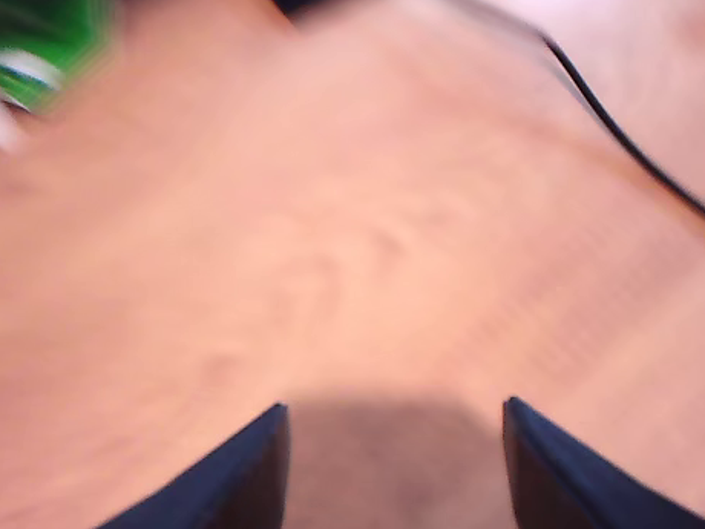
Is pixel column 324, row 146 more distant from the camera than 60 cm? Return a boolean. False
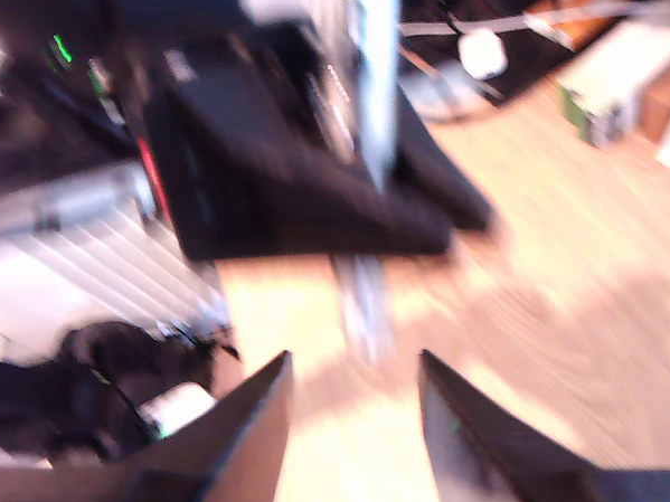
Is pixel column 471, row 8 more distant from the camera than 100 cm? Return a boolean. False
